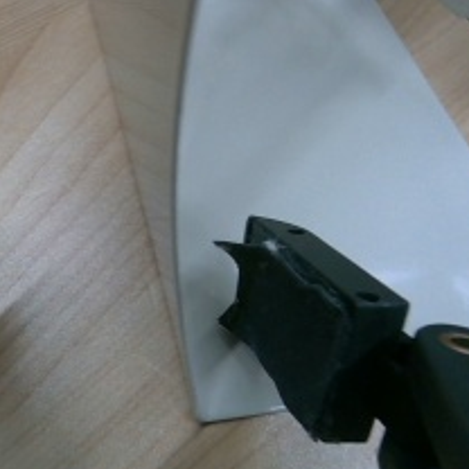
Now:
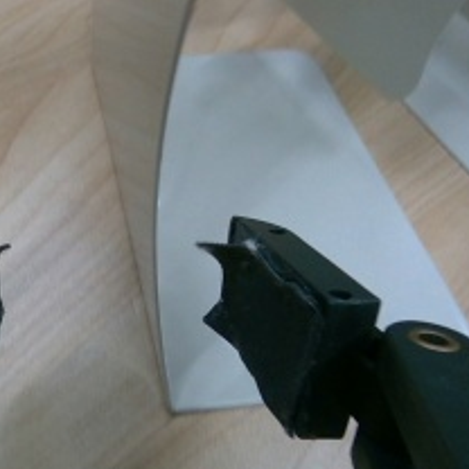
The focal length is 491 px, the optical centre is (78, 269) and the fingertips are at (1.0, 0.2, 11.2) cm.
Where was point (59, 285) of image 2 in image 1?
[60, 269]
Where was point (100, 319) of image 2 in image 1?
[110, 308]
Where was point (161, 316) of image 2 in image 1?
[183, 302]
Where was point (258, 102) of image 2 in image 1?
[294, 33]
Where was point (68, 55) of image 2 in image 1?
out of view
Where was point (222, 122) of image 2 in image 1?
[251, 62]
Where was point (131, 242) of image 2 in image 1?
[144, 214]
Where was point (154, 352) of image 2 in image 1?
[176, 349]
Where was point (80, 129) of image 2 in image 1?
[78, 78]
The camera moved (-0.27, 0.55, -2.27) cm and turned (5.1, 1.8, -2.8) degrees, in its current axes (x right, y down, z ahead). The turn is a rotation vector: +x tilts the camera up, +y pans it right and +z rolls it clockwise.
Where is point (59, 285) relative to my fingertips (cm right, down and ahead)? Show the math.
Same point in image 1: (60, 269)
Lens distortion: small
Without the rotation = (60, 269) rotated by (-5.1, -1.8, 2.8) degrees = (43, 312)
Shift in y = 312 - 285 = 27 px
Pixels from centre = 312 - 269 = 43 px
Depth = (focal length * move down - pixels from centre * move ahead) / shift = (491 * 0.55 - 43 * (-2.27)) / 27 = (270.05 - (-97.61)) / 27 = 367.66 / 27 = 13.6 cm
Right of the camera = (x - centre x) * depth / focal length = (59 - 78) * 13.6 / 491 = -0.5 cm
Down from the camera = (y - centre y) * depth / focal length = (285 - 269) * 13.6 / 491 = 0.4 cm
From the fingertips = (right, down, depth) - fingertips = (-0.5, 0.4, 13.6) - (1.0, 0.2, 11.2) = (-1.5, 0.2, 2.4) cm
If I closed now, would that point be between the fingertips? no
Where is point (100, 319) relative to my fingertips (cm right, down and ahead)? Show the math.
Same point in image 1: (110, 308)
Lens distortion: small
Without the rotation = (110, 308) rotated by (-5.1, -1.8, 2.8) degrees = (92, 353)
Shift in y = 353 - 319 = 34 px
Pixels from centre = 353 - 269 = 84 px
Depth = (focal length * move down - pixels from centre * move ahead) / shift = (491 * 0.55 - 84 * (-2.27)) / 34 = (270.05 - (-190.68)) / 34 = 460.73 / 34 = 13.6 cm
Right of the camera = (x - centre x) * depth / focal length = (100 - 78) * 13.6 / 491 = 0.6 cm
Down from the camera = (y - centre y) * depth / focal length = (319 - 269) * 13.6 / 491 = 1.4 cm
From the fingertips = (right, down, depth) - fingertips = (0.6, 1.4, 13.6) - (1.0, 0.2, 11.2) = (-0.4, 1.2, 2.4) cm
If I closed now, would that point be between the fingertips? no
